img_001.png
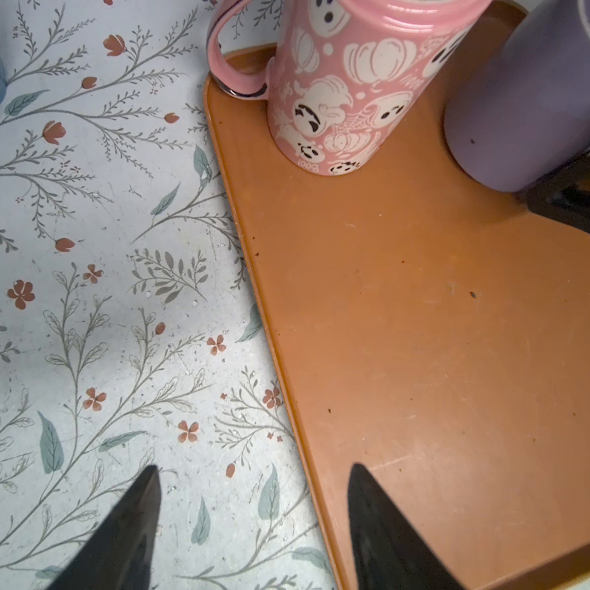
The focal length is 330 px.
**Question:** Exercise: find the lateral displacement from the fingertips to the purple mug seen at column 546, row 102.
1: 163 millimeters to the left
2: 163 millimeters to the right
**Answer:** 2

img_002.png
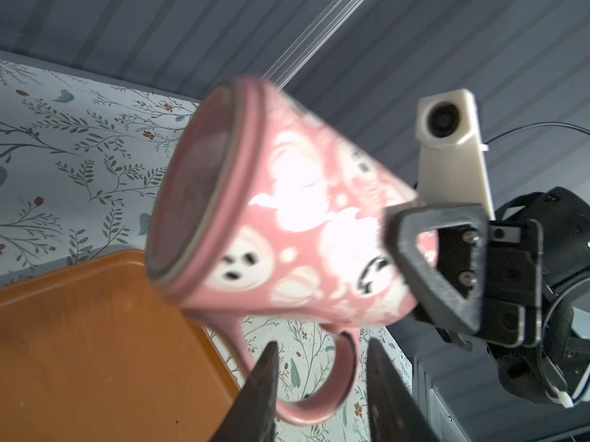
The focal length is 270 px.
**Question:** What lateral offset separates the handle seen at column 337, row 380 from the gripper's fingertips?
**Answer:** 9 millimeters to the right.

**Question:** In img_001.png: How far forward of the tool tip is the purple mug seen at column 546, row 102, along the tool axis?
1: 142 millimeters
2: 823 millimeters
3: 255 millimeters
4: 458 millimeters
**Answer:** 1

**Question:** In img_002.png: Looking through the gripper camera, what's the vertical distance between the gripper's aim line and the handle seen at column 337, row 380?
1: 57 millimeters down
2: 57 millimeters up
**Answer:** 1

